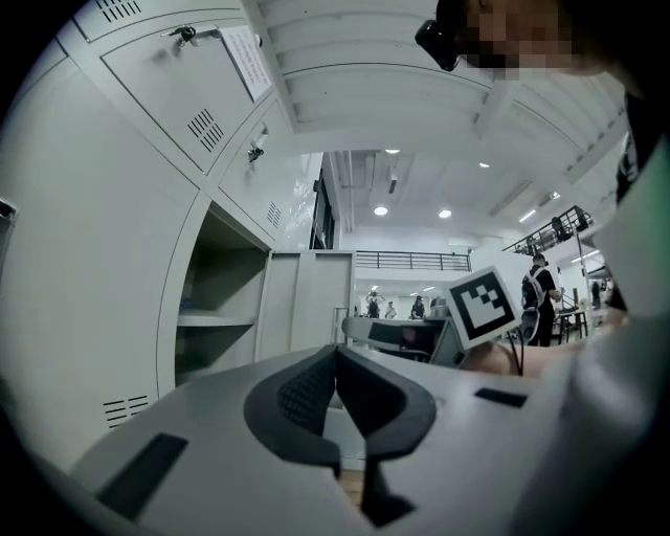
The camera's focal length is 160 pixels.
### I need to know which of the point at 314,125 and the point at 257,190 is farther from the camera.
the point at 314,125

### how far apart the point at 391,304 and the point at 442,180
4.598 metres

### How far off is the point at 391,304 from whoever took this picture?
5.655 metres

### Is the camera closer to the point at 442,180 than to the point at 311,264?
no

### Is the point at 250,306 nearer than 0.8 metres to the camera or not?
yes

